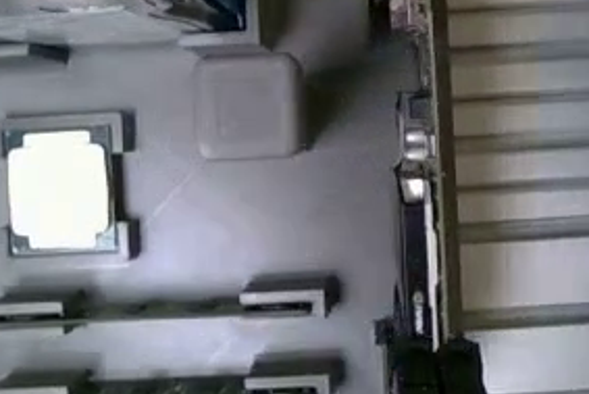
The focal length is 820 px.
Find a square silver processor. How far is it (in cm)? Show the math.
Position in the image: (65, 192)
Edges: (65, 118), (68, 253)
Apparent size = √((68 − 65)² + (253 − 118)²) = 135 px
Real size ≈ 5.8 cm
Distance = focal length × real size / apparent size = 820 × 5.8 / 135 = 35.2 cm
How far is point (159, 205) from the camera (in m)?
0.359
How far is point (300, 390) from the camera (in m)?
0.343
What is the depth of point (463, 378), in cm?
14.1
